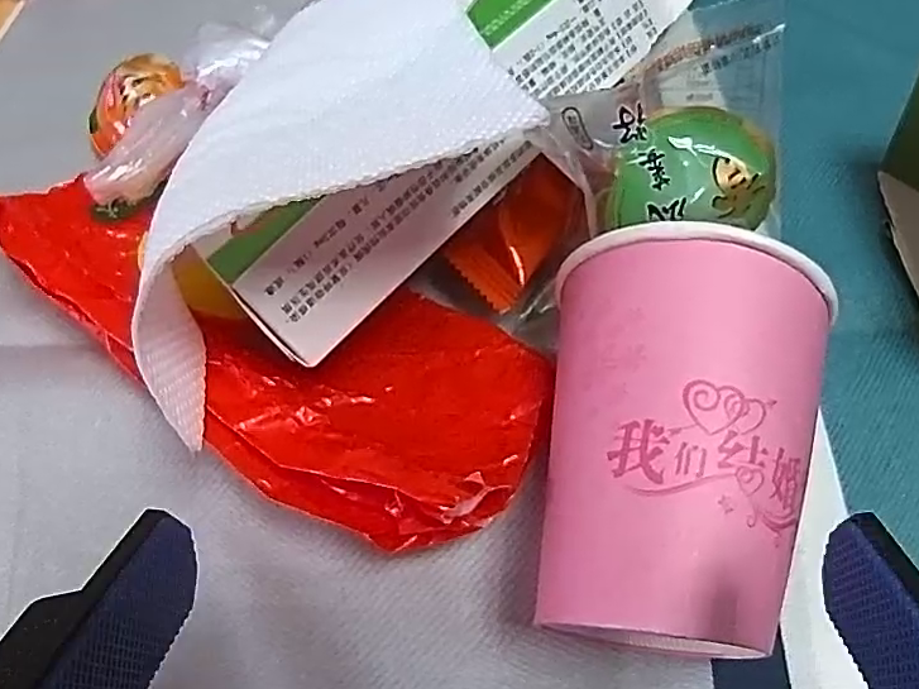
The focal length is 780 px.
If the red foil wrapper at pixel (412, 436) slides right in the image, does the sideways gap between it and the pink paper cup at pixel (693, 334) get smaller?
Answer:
Yes
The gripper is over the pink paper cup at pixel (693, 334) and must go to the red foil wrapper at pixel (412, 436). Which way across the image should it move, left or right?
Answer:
Left
